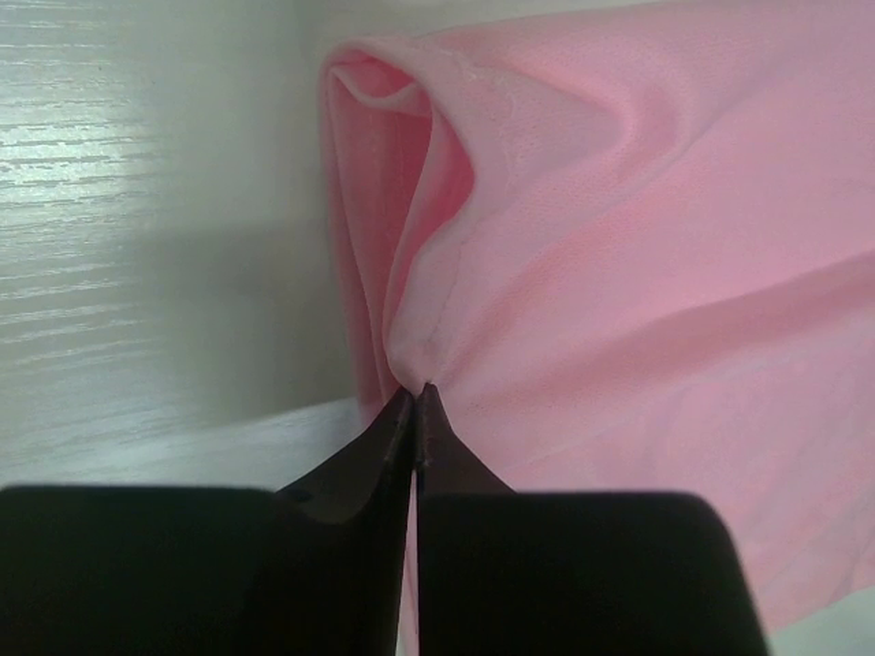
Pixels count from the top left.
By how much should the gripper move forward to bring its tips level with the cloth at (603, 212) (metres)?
0.051m
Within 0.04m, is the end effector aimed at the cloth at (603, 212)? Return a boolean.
false
